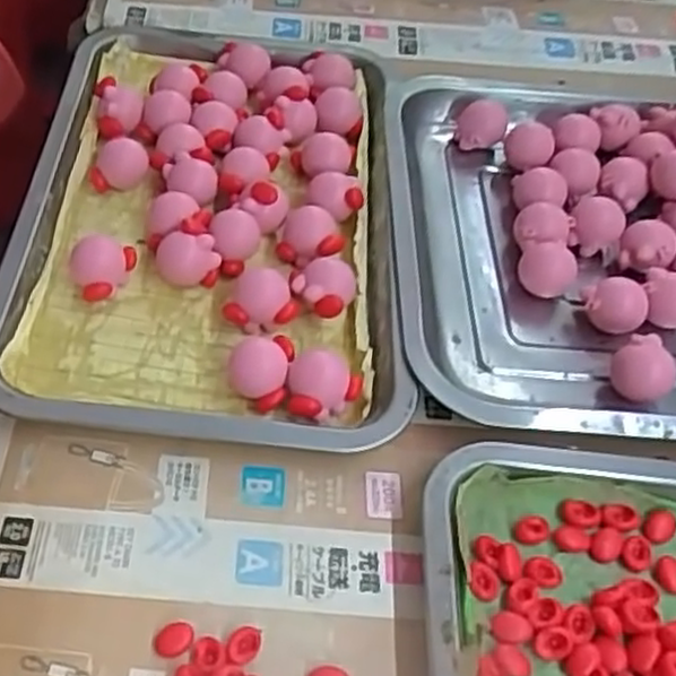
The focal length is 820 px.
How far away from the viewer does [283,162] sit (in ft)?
1.67

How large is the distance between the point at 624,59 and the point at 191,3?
31.1cm

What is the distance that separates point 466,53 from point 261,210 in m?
0.23

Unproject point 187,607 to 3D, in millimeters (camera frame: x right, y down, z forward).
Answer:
(-63, 111, 337)

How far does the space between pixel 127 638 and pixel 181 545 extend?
4.5 centimetres

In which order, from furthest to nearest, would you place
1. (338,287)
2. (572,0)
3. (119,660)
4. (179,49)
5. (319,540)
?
1. (572,0)
2. (179,49)
3. (338,287)
4. (319,540)
5. (119,660)

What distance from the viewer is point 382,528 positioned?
0.37 meters

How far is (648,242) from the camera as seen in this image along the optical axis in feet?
1.56

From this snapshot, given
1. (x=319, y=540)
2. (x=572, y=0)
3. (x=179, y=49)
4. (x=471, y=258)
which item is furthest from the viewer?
(x=572, y=0)

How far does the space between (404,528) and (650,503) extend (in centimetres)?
11.1

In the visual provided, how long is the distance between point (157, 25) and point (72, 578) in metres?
0.40

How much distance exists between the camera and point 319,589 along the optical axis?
353mm

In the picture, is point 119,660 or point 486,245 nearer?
point 119,660

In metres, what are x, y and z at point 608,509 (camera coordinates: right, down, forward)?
(0.118, 0.076, 0.387)

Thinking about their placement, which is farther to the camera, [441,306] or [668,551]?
[441,306]

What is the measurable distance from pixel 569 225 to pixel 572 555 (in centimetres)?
19.5

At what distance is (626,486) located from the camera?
0.39 meters

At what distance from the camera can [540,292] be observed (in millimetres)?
465

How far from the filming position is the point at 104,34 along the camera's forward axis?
548 millimetres

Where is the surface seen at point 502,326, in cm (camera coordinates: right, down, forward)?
(8.6, -0.7, 45.4)

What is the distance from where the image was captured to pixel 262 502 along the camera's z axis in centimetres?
37.5

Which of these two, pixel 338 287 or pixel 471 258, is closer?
pixel 338 287

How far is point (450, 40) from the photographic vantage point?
59.2 centimetres
